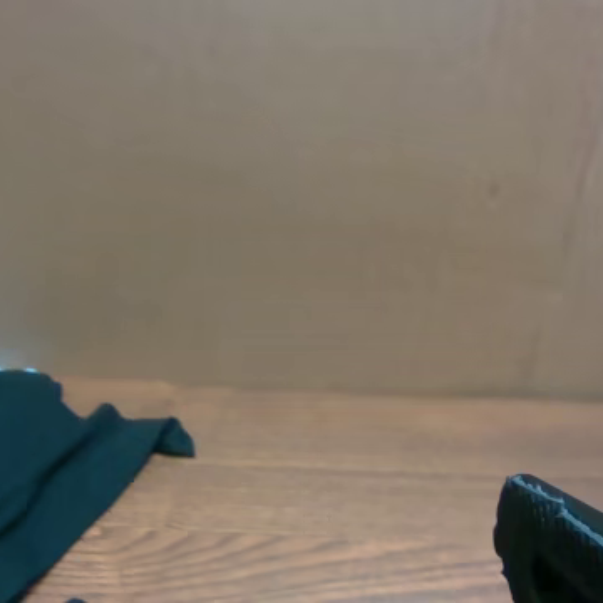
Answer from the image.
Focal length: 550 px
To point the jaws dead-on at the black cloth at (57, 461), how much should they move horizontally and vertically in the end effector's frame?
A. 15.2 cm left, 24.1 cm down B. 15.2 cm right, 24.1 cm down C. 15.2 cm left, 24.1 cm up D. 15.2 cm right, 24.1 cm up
A.
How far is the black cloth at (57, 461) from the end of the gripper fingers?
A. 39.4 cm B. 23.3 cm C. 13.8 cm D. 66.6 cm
A.
